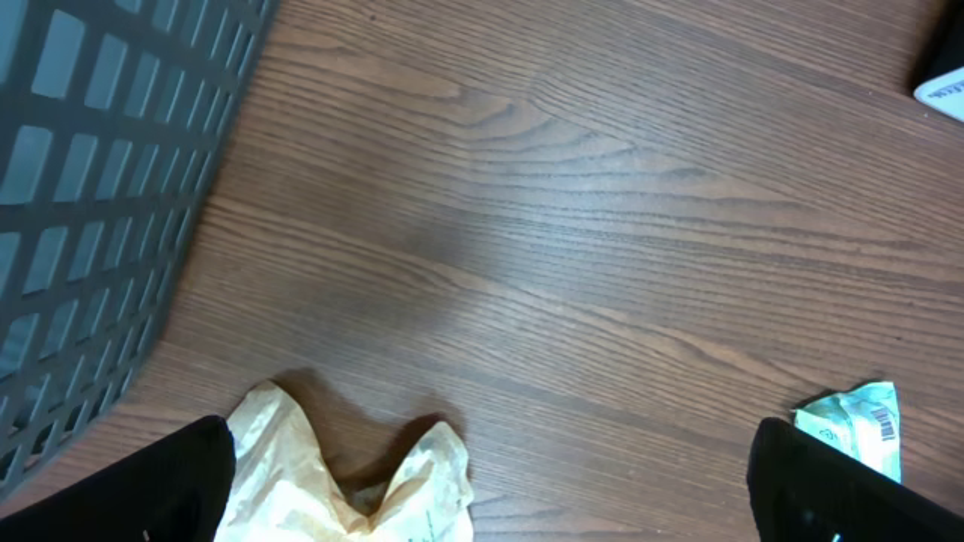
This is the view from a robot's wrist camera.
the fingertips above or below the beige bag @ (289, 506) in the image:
Above.
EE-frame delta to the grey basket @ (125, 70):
Left by 13.6cm, up by 6.0cm, forward by 12.7cm.
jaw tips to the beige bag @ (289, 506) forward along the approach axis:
14.2cm.
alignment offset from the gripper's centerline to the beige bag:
Left by 12.5cm, down by 19.9cm.
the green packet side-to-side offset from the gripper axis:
Right by 28.4cm.
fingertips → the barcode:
43.0cm.
